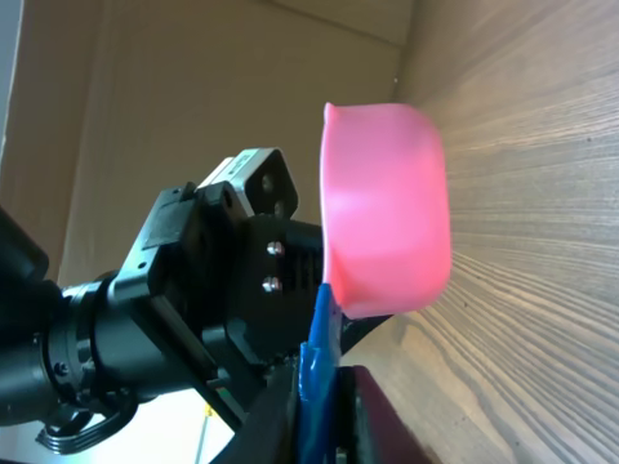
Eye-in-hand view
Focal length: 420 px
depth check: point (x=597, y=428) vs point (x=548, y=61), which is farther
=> point (x=548, y=61)
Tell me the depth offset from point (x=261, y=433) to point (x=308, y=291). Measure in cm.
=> 8.8
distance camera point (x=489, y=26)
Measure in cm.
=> 52.2
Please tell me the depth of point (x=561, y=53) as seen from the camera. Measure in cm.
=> 37.5
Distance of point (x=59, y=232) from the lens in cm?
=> 82.1
